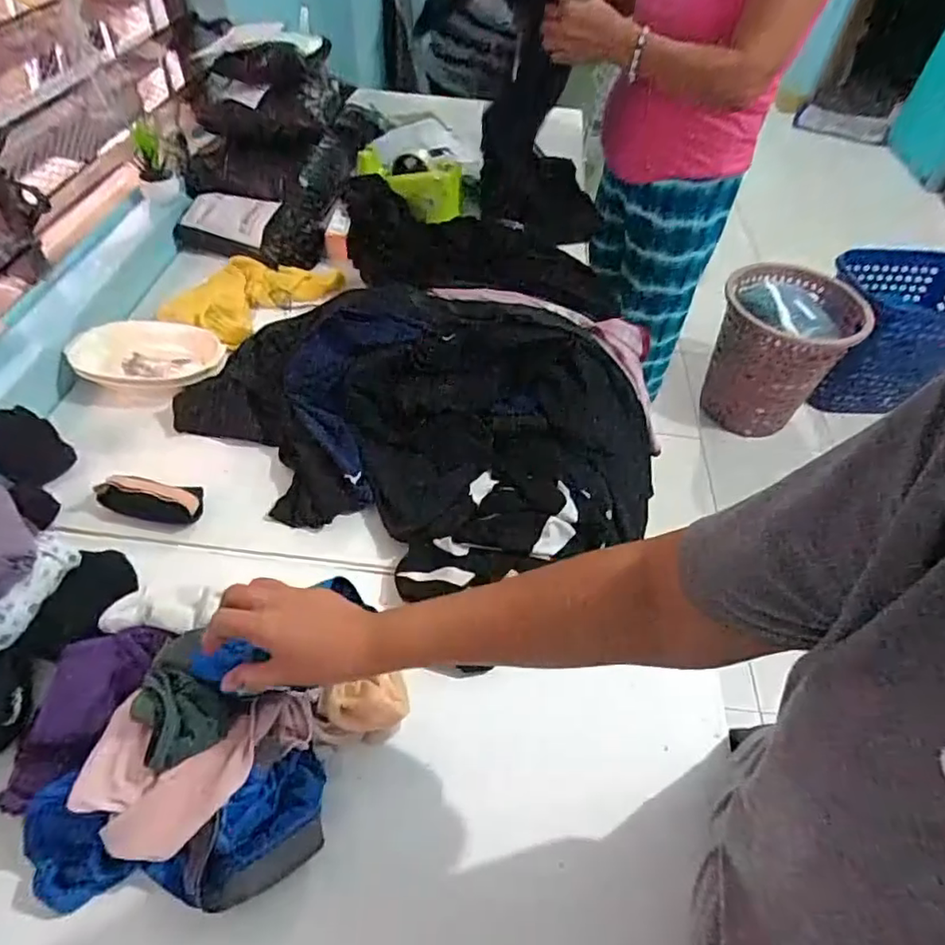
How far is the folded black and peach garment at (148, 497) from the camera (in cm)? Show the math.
Opposite edges: (93, 491), (203, 509)
Real size ≈ 12.1 cm
Apparent size = √((203 - 93)² + (509 - 491)²) = 111 px
Focal length ≈ 610 px
Depth = focal length · real size / apparent size = 610 · 12.1 / 111 = 66.5 cm
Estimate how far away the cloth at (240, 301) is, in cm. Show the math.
Opposite edges: (157, 315), (344, 276)
Real size ≈ 28.9 cm
Apparent size = √((344 - 157)² + (315 - 276)²) = 191 px
Depth = focal length · real size / apparent size = 610 · 28.9 / 191 = 92.3 cm
